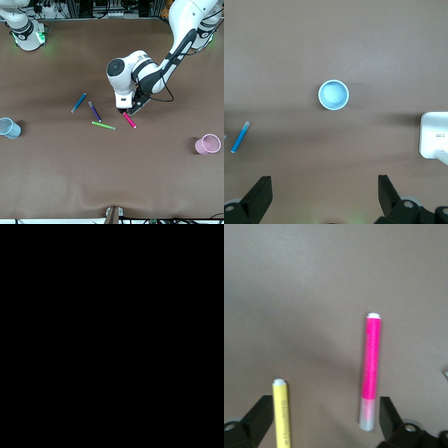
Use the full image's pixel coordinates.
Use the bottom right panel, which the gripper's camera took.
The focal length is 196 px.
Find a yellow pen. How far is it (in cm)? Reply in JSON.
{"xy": [281, 414], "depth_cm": 23.2}
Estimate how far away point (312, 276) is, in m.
0.24
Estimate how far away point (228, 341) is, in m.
0.26
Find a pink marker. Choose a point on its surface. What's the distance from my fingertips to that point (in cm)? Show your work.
Where the fingertips would meet: at (326, 409), depth ≈ 16.4 cm
Pink marker: at (370, 369), depth ≈ 21.8 cm
Ahead = object depth - fingertip depth = 21.8 - 16.4 = 5.4 cm
Right of the fingertips ≈ 4.5 cm
Down from the fingertips ≈ -2.4 cm
Distance = sqrt(ahead^2 + right^2 + down^2) = sqrt(5.4^2 + 4.5^2 + (-2.4)^2) = 7.4 cm
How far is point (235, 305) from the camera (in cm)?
25.8
